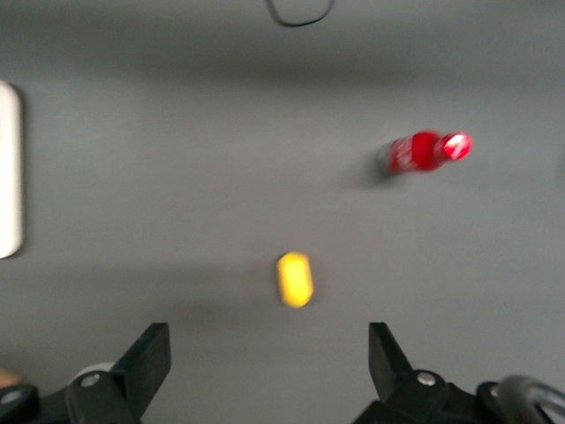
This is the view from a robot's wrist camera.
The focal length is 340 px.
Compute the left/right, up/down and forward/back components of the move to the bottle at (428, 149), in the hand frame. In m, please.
0.169 m right, then 0.094 m up, then 0.242 m forward
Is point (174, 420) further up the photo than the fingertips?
no
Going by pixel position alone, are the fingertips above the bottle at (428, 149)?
no
